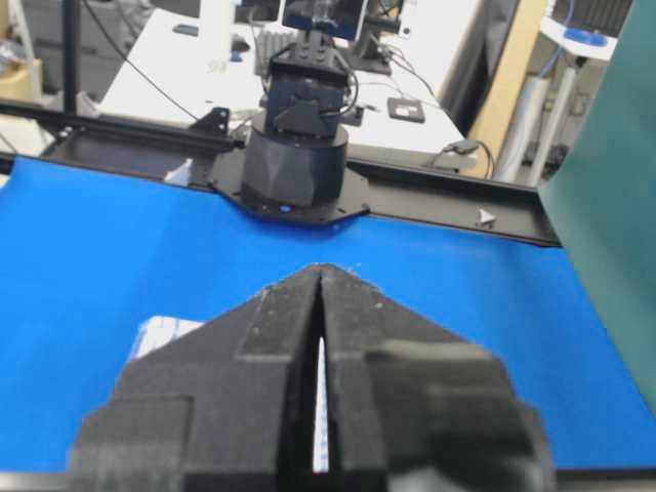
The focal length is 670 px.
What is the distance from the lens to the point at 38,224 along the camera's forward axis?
2.264ft

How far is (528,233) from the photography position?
0.85 meters

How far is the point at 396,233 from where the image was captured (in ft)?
2.60

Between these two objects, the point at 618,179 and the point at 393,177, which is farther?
the point at 393,177

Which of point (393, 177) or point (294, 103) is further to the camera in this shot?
point (393, 177)

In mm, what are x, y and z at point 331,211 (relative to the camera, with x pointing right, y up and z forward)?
(9, 51, 770)

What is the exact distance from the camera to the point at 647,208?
1.846ft

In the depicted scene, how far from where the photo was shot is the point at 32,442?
18.02 inches

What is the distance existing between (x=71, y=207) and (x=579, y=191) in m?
0.54

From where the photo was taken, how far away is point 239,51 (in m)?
1.42

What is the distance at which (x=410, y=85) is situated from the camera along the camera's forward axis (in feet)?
4.56

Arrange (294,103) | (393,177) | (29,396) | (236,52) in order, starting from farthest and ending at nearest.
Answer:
1. (236,52)
2. (393,177)
3. (294,103)
4. (29,396)

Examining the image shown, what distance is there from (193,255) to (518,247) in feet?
1.27

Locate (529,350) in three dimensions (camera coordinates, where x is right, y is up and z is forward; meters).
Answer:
(0.195, -0.090, 0.632)

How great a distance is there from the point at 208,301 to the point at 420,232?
0.30 metres

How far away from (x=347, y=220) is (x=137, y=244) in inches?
9.78

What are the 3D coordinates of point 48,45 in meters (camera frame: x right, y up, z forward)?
(-1.138, 0.869, 2.754)

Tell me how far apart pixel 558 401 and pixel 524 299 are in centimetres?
15.4

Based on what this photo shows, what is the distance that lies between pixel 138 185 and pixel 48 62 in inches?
90.81

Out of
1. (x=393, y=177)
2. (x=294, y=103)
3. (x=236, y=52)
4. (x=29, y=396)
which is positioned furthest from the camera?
(x=236, y=52)

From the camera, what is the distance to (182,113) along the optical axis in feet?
3.49

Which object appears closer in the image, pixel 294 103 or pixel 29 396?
pixel 29 396

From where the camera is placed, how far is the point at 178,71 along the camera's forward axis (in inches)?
49.09
